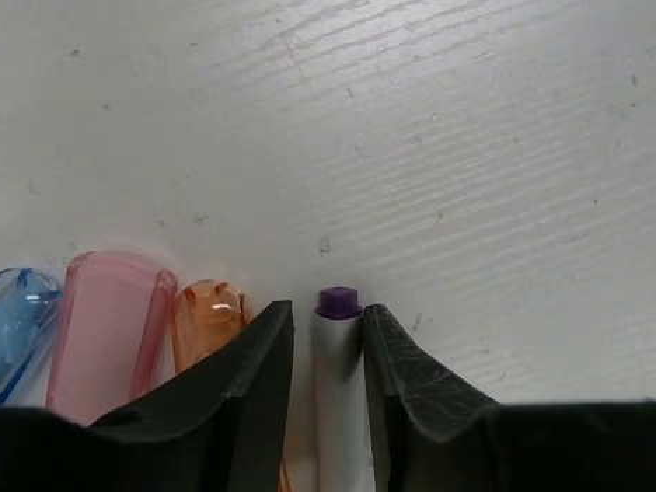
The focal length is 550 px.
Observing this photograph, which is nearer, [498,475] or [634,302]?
[498,475]

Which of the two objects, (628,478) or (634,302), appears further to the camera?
(634,302)

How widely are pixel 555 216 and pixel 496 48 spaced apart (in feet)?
0.160

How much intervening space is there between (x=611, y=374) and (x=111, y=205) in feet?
0.490

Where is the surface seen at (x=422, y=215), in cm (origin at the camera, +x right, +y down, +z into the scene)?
(2.6, -0.8, 15.1)

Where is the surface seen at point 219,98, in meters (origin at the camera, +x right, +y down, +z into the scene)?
(-0.029, -0.039, 0.147)

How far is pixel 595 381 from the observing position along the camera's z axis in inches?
6.14

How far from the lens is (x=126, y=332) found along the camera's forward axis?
0.143 m

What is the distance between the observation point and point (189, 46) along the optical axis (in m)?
0.146

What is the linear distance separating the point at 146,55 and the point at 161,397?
0.322 feet

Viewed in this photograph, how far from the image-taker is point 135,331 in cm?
14.3

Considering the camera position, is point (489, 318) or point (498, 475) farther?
point (489, 318)

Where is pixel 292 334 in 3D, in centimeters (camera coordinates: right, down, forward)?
(-1.0, 2.4, 15.0)

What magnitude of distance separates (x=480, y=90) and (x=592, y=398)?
0.095 meters

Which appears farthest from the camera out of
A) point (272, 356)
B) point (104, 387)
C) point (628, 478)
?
point (104, 387)

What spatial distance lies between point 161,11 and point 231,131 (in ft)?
0.116

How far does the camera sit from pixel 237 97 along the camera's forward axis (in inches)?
5.80

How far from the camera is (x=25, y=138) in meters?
0.148

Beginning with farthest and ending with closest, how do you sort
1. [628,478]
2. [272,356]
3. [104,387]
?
[104,387] → [272,356] → [628,478]

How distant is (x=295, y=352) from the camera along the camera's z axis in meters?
0.153

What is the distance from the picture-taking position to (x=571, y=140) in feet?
0.489

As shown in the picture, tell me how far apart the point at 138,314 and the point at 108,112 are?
2.13 inches

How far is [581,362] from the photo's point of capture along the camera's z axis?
155mm
